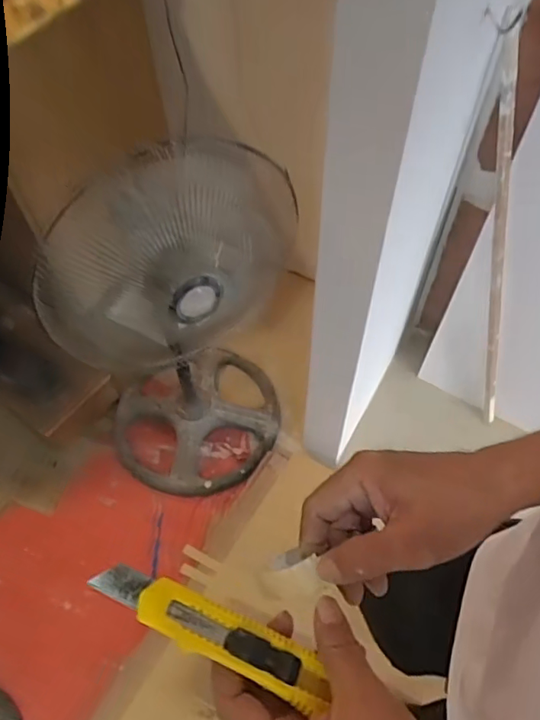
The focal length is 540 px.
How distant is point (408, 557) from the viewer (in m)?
0.304

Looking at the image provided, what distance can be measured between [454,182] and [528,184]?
1.035 ft

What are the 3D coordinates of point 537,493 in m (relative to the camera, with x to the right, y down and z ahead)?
(0.157, 0.078, 0.318)

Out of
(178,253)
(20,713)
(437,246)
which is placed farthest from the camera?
(437,246)

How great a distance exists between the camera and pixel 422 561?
30.4 centimetres

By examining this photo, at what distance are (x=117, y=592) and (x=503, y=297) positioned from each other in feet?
4.252

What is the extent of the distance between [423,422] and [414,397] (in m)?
0.090

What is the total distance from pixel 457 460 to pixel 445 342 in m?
1.393

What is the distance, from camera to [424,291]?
175.6 cm

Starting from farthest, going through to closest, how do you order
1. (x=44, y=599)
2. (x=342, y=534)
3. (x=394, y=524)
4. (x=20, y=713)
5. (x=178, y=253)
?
(x=44, y=599) > (x=20, y=713) > (x=178, y=253) > (x=342, y=534) > (x=394, y=524)

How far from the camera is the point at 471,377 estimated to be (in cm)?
173.4

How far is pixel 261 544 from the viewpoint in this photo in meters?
1.516

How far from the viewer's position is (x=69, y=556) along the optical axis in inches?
57.85

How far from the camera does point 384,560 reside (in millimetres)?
305

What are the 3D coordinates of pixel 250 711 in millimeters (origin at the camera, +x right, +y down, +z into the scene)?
(-10, 180, 278)

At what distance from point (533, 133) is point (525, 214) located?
170 mm

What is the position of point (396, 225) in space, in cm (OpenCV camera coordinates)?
(34.9, -37.2, 149.8)

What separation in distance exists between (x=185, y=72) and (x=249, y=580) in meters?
1.373

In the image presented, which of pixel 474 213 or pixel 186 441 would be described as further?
pixel 186 441

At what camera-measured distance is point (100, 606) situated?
4.608 ft

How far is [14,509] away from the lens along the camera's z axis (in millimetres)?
1507

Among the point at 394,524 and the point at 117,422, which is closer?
the point at 394,524

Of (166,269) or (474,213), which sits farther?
(474,213)
